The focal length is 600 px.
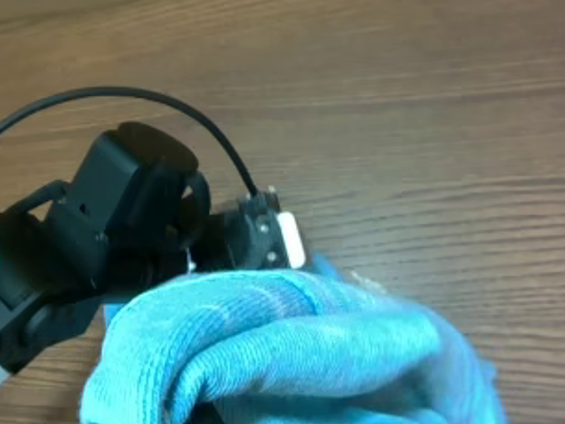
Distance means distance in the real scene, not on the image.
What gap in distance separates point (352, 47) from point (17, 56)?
1.269ft

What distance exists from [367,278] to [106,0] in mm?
429

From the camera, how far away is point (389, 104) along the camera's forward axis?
595mm

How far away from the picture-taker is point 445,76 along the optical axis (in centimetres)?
59.8

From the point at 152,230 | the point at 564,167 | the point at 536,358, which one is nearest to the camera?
the point at 152,230

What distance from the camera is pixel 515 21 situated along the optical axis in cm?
61.0

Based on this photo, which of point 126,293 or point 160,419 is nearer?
point 160,419

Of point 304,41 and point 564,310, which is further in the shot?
point 304,41

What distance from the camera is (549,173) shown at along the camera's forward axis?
1.833 ft

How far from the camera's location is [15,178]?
615 mm

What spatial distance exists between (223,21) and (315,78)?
0.127 metres

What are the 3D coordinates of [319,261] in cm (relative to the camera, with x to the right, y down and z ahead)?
(2.9, 4.3, 54.4)

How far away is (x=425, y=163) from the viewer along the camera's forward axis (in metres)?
0.573

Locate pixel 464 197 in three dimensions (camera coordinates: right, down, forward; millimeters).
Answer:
(152, -13, 559)

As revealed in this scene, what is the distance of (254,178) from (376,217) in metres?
0.117

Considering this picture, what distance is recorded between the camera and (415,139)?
0.581 metres

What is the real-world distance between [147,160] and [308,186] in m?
0.257

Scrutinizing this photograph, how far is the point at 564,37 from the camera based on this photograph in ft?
1.963

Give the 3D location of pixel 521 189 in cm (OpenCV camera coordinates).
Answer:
(19.7, -2.0, 55.6)

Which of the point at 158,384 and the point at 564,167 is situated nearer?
the point at 158,384

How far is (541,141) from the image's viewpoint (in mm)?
568

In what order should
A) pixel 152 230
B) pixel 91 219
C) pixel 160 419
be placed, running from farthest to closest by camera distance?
pixel 152 230 → pixel 91 219 → pixel 160 419

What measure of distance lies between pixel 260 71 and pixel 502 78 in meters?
0.224
